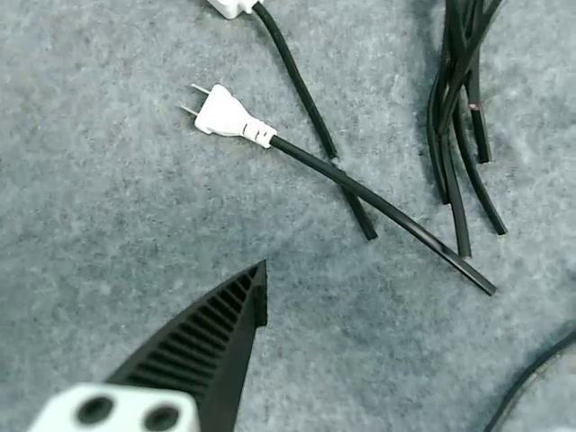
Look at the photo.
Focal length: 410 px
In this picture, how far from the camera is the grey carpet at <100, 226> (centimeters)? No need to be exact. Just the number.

21

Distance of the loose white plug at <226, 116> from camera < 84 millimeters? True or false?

False.

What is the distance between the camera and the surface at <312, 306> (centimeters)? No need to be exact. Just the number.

20

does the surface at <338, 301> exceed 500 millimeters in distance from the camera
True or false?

False.

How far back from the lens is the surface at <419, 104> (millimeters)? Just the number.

199

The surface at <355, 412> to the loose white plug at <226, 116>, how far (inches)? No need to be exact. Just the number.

6

